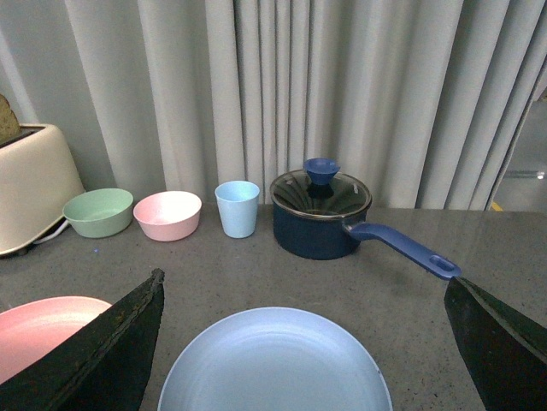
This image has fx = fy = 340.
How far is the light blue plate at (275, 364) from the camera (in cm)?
36.1
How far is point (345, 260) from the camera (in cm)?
56.0
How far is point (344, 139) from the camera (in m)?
0.67
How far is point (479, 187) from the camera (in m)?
0.69
